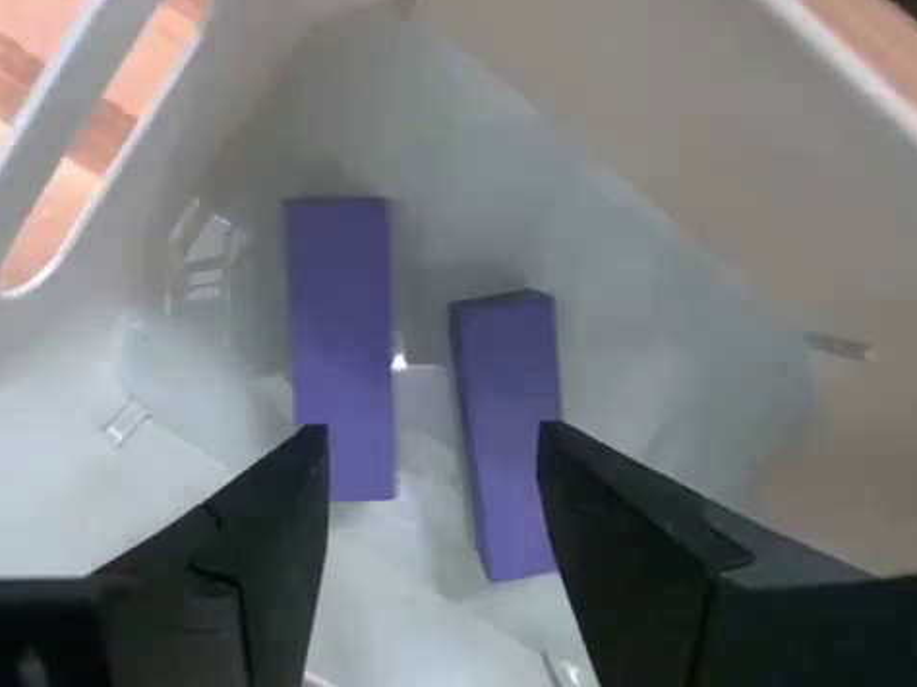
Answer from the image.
<question>How long is the purple block at x=337, y=225 physically in centimetres?</question>
<answer>about 7.5 cm</answer>
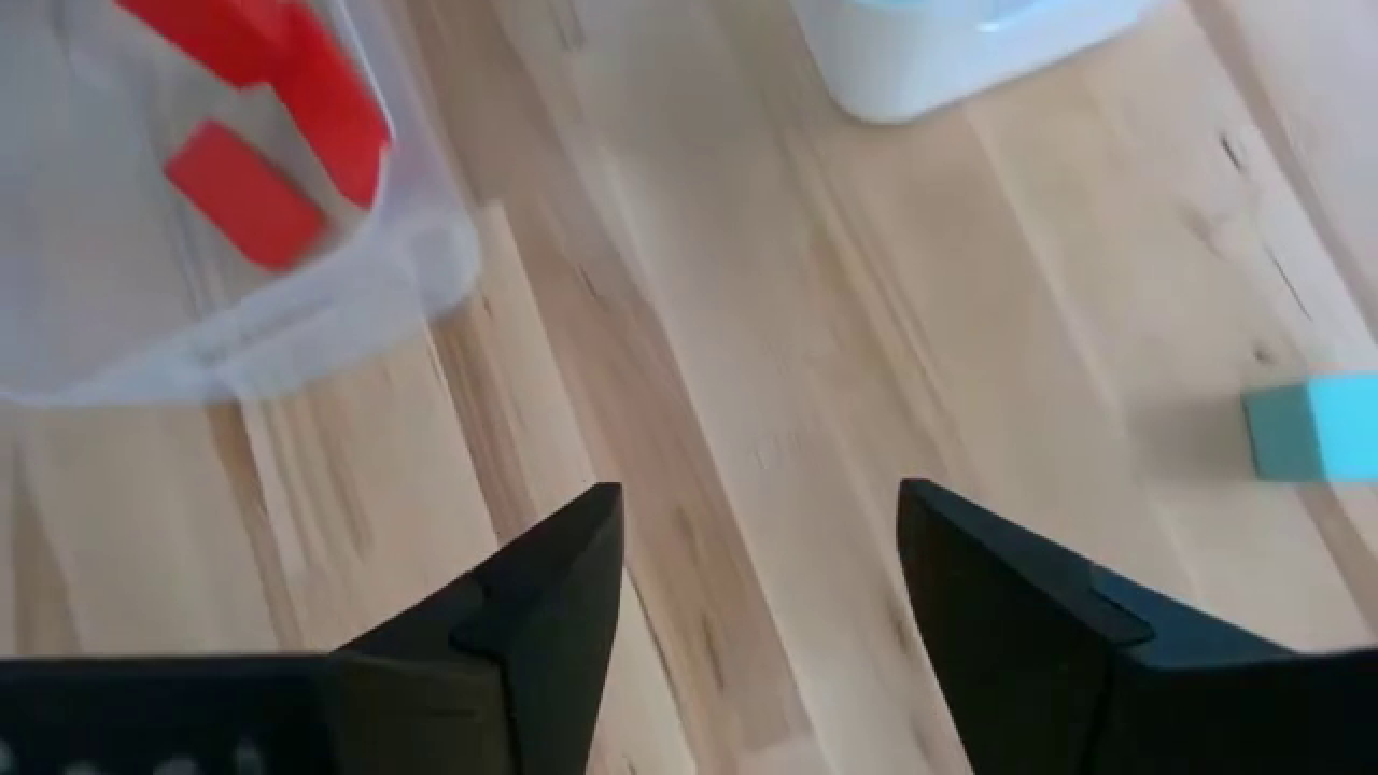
<question>How long is the red block at x=227, y=179 physically in centimetres?</question>
<answer>about 6.6 cm</answer>
